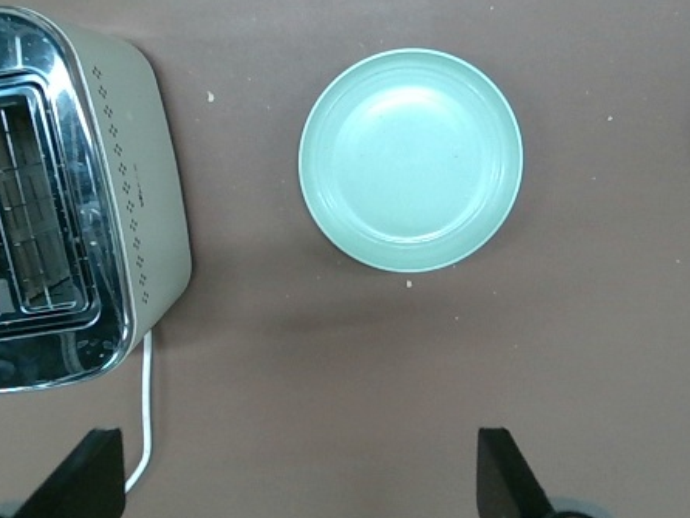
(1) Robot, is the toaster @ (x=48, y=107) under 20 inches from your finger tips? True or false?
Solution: true
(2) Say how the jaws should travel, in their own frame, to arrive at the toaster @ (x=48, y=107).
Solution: left: 6.7 inches, up: 4.3 inches, forward: 8.4 inches
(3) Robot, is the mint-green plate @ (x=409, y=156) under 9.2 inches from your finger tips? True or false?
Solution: false
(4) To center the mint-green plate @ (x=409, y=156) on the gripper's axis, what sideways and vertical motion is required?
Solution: right: 2.8 inches, up: 3.1 inches
